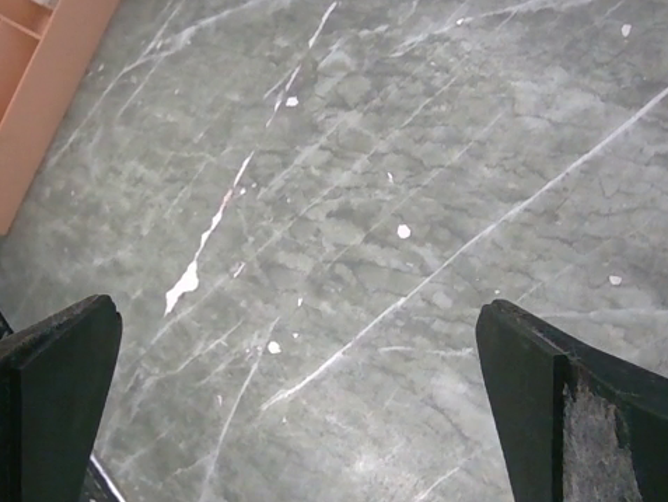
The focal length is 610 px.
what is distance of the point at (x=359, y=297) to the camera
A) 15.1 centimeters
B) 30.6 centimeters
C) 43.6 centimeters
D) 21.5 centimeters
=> B
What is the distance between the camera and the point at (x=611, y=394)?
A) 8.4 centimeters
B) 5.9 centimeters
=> A
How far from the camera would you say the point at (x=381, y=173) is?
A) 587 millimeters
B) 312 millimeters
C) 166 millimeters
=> B
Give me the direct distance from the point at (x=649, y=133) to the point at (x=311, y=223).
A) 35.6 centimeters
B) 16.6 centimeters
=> B
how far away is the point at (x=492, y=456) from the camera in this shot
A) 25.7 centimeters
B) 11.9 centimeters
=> A
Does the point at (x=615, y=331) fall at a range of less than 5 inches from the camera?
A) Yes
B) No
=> B
